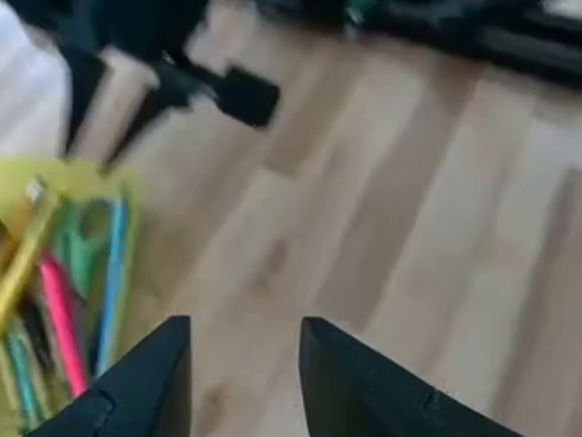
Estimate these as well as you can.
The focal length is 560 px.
**What is the distance between the camera and the spot at (x=182, y=340)? Reply in plain English.**
Maybe 9.1 cm.

**Estimate how far the spot at (x=281, y=63) lies from the spot at (x=451, y=247) in the physical scene. Reply in plain English.**
Estimated: 24.7 cm.

**Along the viewing direction, how far away is the spot at (x=430, y=349)? Reply in plain English.**
It's about 40.2 cm away.

**Quick one: the spot at (x=281, y=63) nearer the lens than the spot at (x=451, y=247)? True or false?**
False

